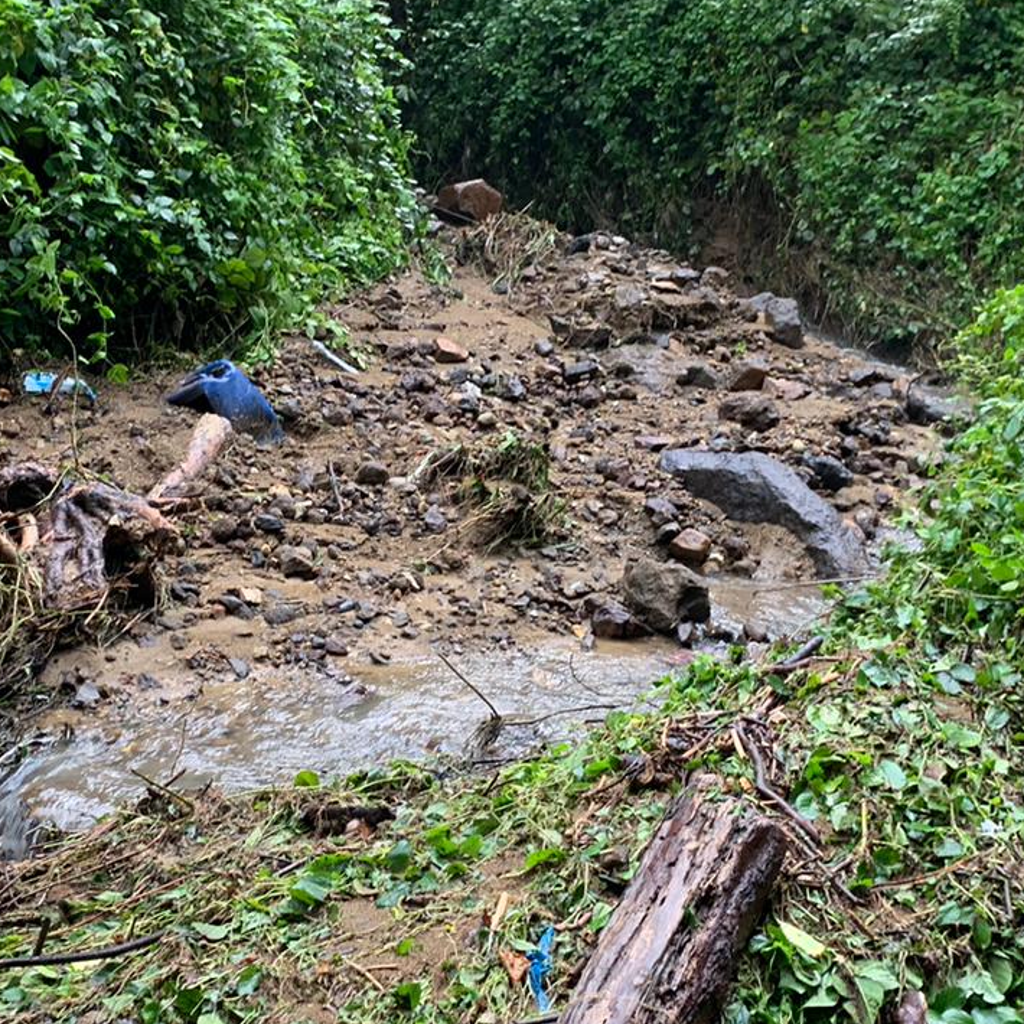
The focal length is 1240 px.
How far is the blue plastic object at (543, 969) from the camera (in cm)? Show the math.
Endpoints: (546, 925), (540, 1014)
True size ≈ 19.0 cm
Apparent size = sqrt((546 - 540)^2 + (1014 - 925)^2) = 89 px
Distance = focal length * true size / apparent size = 1240 * 19.0 / 89 = 264.7 cm
